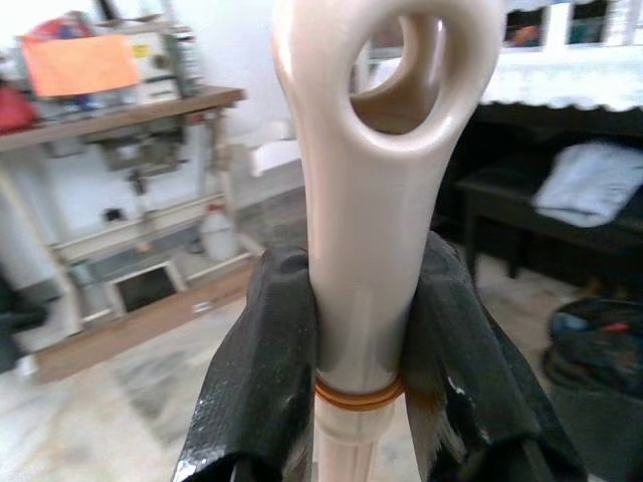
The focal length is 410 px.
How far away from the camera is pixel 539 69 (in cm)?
89.6

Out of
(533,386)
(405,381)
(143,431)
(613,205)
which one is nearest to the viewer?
(533,386)

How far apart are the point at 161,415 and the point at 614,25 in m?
1.40

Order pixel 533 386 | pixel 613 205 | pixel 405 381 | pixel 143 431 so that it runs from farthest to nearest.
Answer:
pixel 143 431 → pixel 613 205 → pixel 405 381 → pixel 533 386

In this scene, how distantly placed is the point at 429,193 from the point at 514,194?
99.7cm

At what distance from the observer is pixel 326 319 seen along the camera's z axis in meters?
0.08

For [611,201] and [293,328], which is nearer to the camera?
[293,328]

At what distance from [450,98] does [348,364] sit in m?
0.05

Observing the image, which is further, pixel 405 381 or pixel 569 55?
pixel 569 55

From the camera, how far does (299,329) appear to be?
0.220 ft

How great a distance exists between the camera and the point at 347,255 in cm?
6.9

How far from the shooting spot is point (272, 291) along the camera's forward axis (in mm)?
74

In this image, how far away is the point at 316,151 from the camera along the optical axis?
0.203 ft

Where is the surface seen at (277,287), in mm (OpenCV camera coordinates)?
(-9, 9, 75)

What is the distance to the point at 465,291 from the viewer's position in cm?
7.3

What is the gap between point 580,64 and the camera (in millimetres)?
837

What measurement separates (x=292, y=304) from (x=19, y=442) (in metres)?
1.35

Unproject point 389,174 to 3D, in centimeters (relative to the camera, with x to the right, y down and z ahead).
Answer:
(0.9, -0.9, 6.0)

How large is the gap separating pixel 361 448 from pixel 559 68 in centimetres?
98.9

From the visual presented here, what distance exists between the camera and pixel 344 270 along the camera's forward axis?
70mm

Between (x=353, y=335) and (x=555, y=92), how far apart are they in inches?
39.16

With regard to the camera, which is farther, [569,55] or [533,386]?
[569,55]

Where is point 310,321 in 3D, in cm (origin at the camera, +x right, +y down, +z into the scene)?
(-0.3, 1.4, 7.1)
